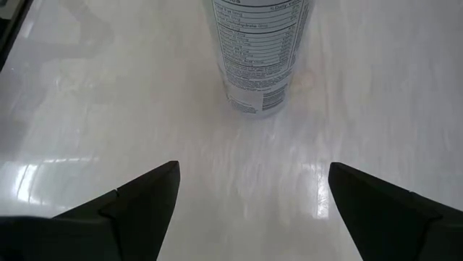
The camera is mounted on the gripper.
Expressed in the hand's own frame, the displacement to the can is 0.000 metres to the right, 0.063 metres up and 0.024 metres forward.
